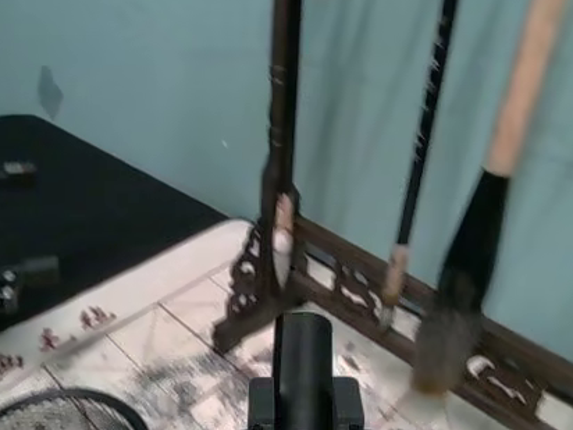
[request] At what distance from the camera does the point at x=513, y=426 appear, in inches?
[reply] The camera is 11.5 in from the point at x=513, y=426.
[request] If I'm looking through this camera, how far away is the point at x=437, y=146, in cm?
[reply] 38.8 cm.
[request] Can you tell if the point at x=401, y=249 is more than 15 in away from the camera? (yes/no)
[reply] No.
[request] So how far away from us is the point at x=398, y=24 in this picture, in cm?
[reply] It's roughly 37.2 cm from the lens.
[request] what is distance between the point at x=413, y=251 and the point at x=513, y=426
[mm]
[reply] Approximately 166 mm.
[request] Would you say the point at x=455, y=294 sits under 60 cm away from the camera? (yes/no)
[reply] Yes.
